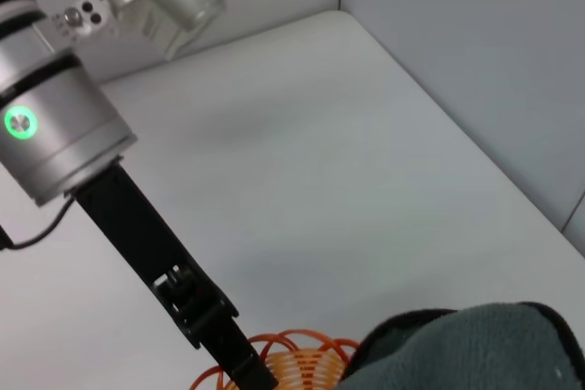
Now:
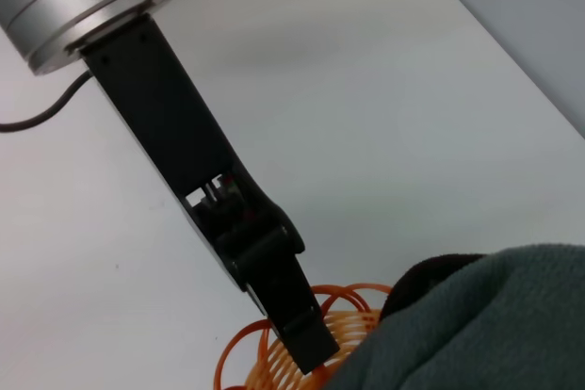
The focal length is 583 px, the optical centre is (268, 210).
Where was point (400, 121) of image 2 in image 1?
[347, 177]
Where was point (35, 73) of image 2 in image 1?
[39, 207]
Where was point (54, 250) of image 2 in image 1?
[58, 311]
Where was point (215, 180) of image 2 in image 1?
[175, 267]
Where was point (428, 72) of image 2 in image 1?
[370, 130]
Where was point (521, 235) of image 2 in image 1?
[449, 270]
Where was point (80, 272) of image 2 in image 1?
[81, 329]
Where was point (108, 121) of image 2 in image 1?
hidden
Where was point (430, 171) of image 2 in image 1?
[373, 220]
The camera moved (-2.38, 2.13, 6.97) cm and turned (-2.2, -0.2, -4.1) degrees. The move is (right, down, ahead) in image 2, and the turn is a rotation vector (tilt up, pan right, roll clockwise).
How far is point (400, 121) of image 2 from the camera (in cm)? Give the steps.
In image 1: (347, 177)
Lens distortion: small
With the camera's turn undone = (347, 177) rotated by (2.2, 0.2, 4.1) degrees = (352, 160)
Shift in x = 352 - 400 = -48 px
Pixels from centre = 352 - 268 = 84 px
Depth = (focal length · move right - pixels from centre · move ahead) / shift = (583 · (-2.38) - 84 · 6.97) / (-48) = (-1387.54 - 585.48) / (-48) = -1973.02 / (-48) = 41.1 cm
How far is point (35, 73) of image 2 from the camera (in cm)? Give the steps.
In image 1: (39, 207)
Lens distortion: small
With the camera's turn undone = (39, 207) rotated by (2.2, 0.2, 4.1) degrees = (43, 168)
Shift in y = 168 - 73 = 95 px
Pixels from centre = 168 - 210 = -42 px
Depth = (focal length · move down - pixels from centre · move ahead) / shift = (583 · 2.13 - (-42) · 6.97) / 95 = (1241.79 - (-292.74)) / 95 = 1534.53 / 95 = 16.2 cm
